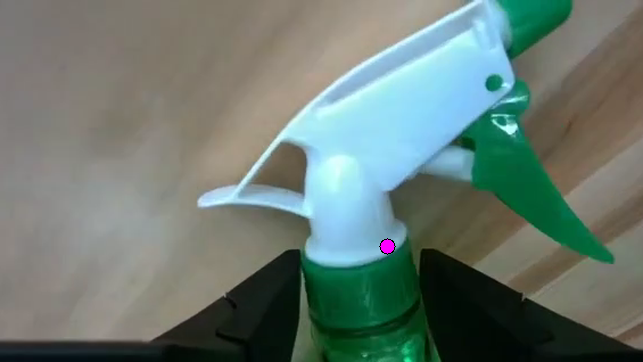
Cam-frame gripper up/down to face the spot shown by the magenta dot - up
